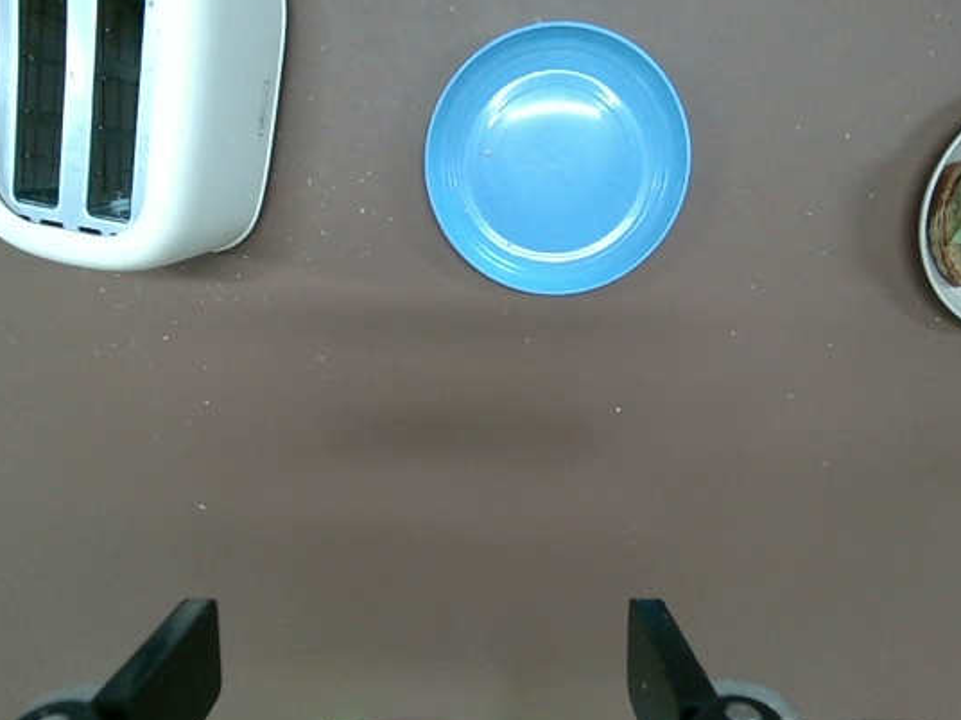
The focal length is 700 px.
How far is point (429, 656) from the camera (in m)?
0.668
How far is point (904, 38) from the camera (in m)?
0.517
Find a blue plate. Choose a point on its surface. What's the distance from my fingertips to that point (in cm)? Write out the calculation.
Where the fingertips would meet: pixel (427, 614), depth ≈ 16.4 cm
Blue plate: pixel (558, 147), depth ≈ 53.3 cm
Ahead = object depth - fingertip depth = 53.3 - 16.4 = 36.9 cm
Right of the fingertips ≈ 7.8 cm
Down from the fingertips ≈ -21.9 cm
Distance = sqrt(ahead^2 + right^2 + down^2) = sqrt(36.9^2 + 7.8^2 + (-21.9)^2) = 43.6 cm
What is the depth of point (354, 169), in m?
0.545
